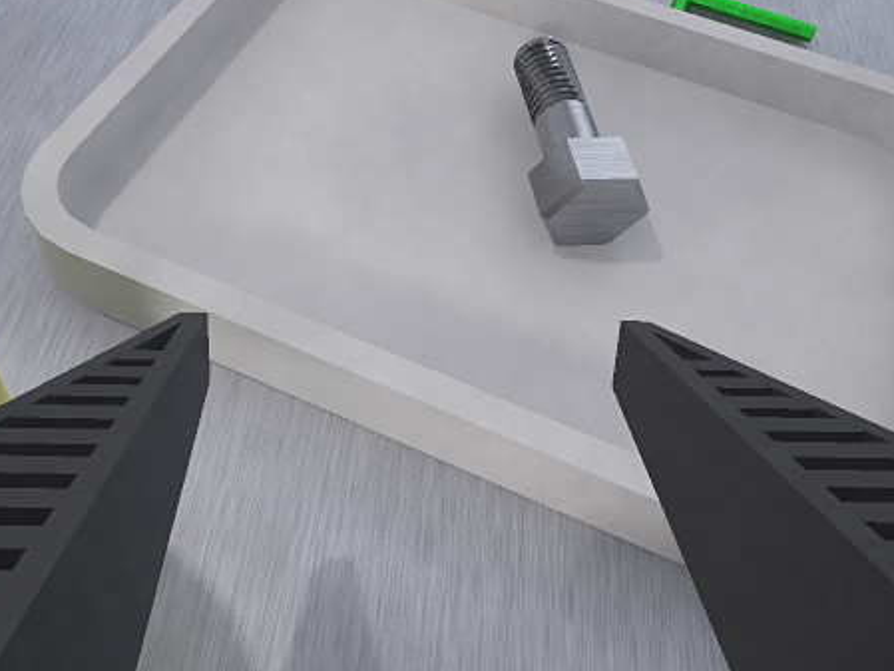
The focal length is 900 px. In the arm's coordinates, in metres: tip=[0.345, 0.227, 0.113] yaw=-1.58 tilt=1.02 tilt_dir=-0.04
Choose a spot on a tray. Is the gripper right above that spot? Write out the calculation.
Tray: at (429, 239)
Spot straight below the gripper: (379, 497)
Error right in the picture ≈ 0.012 m
Error up in the picture ≈ 0.069 m
Picture right, in the arm's axes = (cos(yaw), sin(yaw)) = (cos(-1.58), sin(-1.58)) = (-0.009, -1.000)
Picture up, in the arm's axes = (-sin(yaw), cos(yaw)) = (1.000, -0.009)
Move = error right × picture right + error up × picture up = 0.012 × (-0.009, -1.000) + 0.069 × (1.000, -0.009) = (0.069, -0.013) m
Goal = tip + move = (0.345, 0.227) + (0.069, -0.013) = (0.414, 0.214) m
Distance to move = √(0.069² + (-0.013)²) = 0.070 m
Lined up (within 0.02 m)? 0.070 ≥ 0.02, so no
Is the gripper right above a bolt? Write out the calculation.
Bolt: at (576, 162)
Spot straight below the gripper: (379, 497)
Error right in the picture ≈ 0.045 m
Error up in the picture ≈ 0.075 m
Picture right, in the arm's axes = (cos(yaw), sin(yaw)) = (cos(-1.58), sin(-1.58)) = (-0.009, -1.000)
Picture up, in the arm's axes = (-sin(yaw), cos(yaw)) = (1.000, -0.009)
Move = error right × picture right + error up × picture up = 0.045 × (-0.009, -1.000) + 0.075 × (1.000, -0.009) = (0.075, -0.046) m
Goal = tip + move = (0.345, 0.227) + (0.075, -0.046) = (0.420, 0.181) m
Distance to move = √(0.075² + (-0.046)²) = 0.088 m
Lined up (within 0.02 m)? 0.088 ≥ 0.02, so no
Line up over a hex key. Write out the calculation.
Hex key: at (741, 12)
Spot straight below the gripper: (379, 497)
Error right in the picture ≈ 0.122 m
Error up in the picture ≈ 0.176 m
Picture right, in the arm's axes = (cos(yaw), sin(yaw)) = (cos(-1.58), sin(-1.58)) = (-0.009, -1.000)
Picture up, in the arm's axes = (-sin(yaw), cos(yaw)) = (1.000, -0.009)
Move = error right × picture right + error up × picture up = 0.122 × (-0.009, -1.000) + 0.176 × (1.000, -0.009) = (0.175, -0.124) m
Goal = tip + move = (0.345, 0.227) + (0.175, -0.124) = (0.520, 0.103) m
Distance to move = √(0.175² + (-0.124)²) = 0.214 m
Lined up before the move (within 0.02 m)? 0.214 ≥ 0.02, so no
